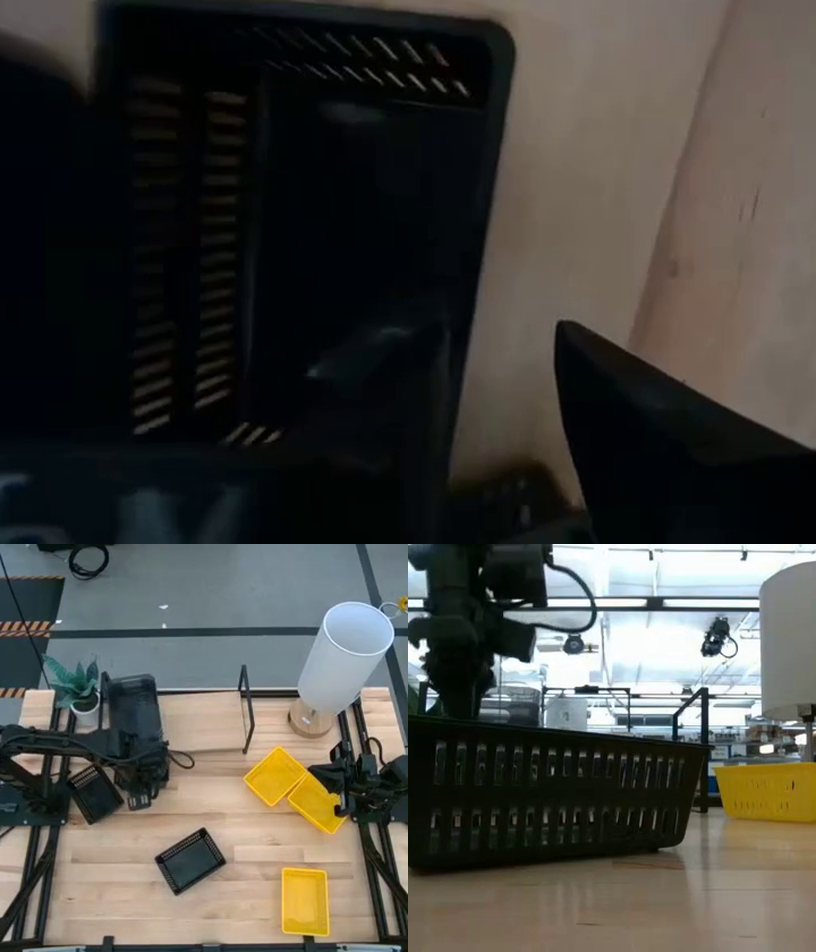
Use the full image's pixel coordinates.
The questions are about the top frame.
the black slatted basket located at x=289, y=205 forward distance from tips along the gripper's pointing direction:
3.7 inches
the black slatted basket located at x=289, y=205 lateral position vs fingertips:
Left 2.9 inches
